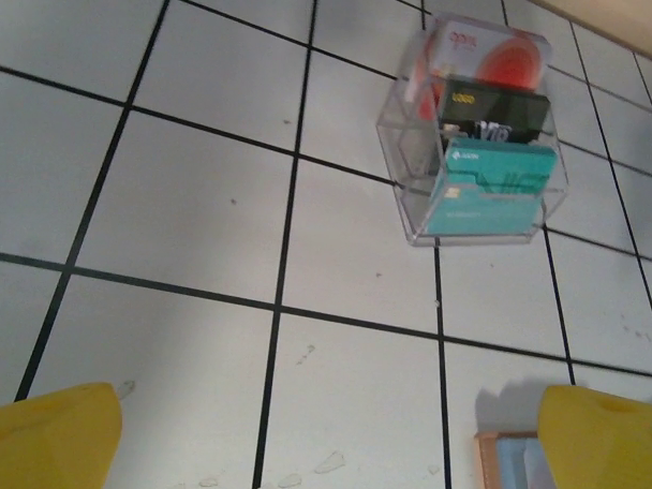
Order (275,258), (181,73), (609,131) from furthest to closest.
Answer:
(609,131) → (181,73) → (275,258)

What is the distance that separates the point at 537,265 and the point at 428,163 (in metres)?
0.121

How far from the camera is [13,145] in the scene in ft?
0.671

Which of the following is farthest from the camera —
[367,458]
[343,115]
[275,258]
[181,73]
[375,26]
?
[375,26]

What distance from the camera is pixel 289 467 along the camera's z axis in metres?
0.191

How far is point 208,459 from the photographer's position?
0.180 metres

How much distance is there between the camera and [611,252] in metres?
0.342

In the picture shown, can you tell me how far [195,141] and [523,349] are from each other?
23.8 centimetres

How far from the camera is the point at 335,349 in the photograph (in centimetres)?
22.2

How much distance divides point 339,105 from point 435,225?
109 millimetres

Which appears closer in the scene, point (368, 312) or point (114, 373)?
point (114, 373)

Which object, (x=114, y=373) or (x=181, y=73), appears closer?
(x=114, y=373)

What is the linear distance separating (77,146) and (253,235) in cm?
10.1

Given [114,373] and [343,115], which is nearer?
[114,373]

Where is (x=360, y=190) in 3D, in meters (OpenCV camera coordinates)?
(0.022, -0.035, 0.272)

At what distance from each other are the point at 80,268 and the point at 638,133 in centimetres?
51.6

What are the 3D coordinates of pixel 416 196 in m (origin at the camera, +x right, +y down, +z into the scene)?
(0.056, -0.029, 0.263)

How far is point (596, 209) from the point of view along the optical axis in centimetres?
35.8

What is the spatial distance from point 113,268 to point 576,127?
41.0cm

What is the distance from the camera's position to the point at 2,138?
0.204m

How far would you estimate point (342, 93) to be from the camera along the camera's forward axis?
0.303 meters

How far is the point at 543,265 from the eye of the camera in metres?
0.306

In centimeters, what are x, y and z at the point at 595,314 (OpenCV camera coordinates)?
(19.5, 5.1, 30.5)
